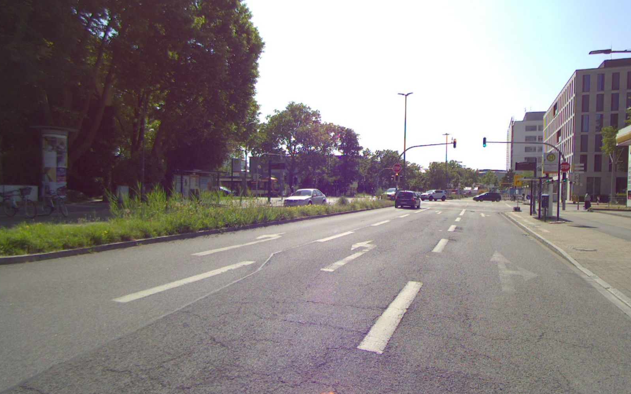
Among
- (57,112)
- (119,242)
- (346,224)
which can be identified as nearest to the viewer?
(119,242)

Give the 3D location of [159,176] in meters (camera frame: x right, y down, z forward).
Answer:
(-13.47, -1.69, 34.28)

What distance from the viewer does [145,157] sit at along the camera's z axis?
2933 centimetres

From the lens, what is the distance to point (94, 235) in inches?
318

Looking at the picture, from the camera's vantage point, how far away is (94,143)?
111ft

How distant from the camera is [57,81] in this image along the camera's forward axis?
68.4 ft

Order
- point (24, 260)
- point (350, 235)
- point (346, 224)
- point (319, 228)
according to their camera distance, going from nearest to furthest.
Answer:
1. point (24, 260)
2. point (350, 235)
3. point (319, 228)
4. point (346, 224)

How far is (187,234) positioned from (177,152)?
29.1 meters

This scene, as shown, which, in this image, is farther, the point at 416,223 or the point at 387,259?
the point at 416,223

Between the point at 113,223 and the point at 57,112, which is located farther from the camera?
the point at 57,112

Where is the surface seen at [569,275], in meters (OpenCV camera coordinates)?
(4.71, 1.39, 6.93)

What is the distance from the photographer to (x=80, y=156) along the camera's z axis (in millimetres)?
32039

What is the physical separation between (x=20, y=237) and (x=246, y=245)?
4.10 meters

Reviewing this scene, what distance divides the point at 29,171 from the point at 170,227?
20.2m

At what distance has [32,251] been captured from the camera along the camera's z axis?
270 inches

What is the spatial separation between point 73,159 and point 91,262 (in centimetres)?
3040

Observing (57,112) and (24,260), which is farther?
(57,112)

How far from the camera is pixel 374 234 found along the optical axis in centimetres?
1202

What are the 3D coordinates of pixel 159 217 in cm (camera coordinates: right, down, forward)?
(-404, 51, 1030)

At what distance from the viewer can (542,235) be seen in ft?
40.0

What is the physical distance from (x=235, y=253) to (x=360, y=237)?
14.1 ft

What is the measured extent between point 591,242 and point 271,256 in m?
9.19

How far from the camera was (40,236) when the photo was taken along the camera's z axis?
288 inches
